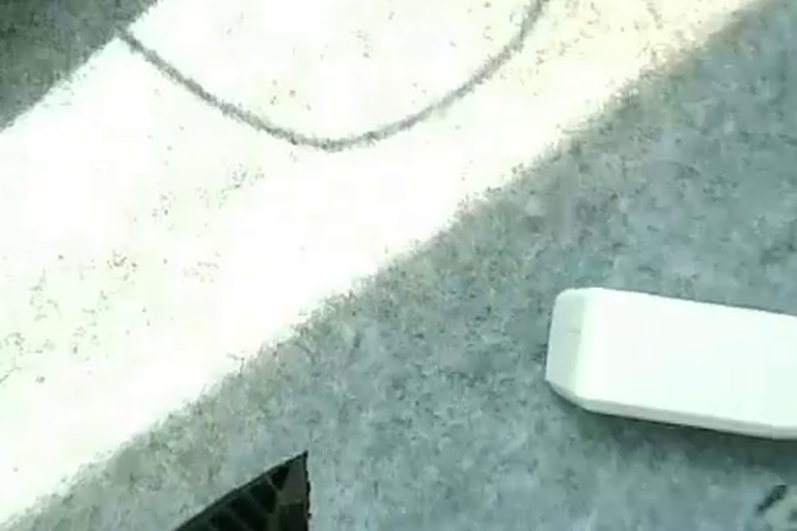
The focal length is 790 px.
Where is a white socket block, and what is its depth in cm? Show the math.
Location: (711, 364)
Endpoints: (716, 429), (740, 308)
Apparent size = √((740 - 716)² + (429 - 308)²) = 123 px
True size ≈ 2.1 cm
Distance from the camera = focal length × true size / apparent size = 790 × 2.1 / 123 = 13.5 cm
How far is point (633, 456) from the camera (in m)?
0.163
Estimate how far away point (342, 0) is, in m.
0.176
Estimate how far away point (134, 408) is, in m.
0.182
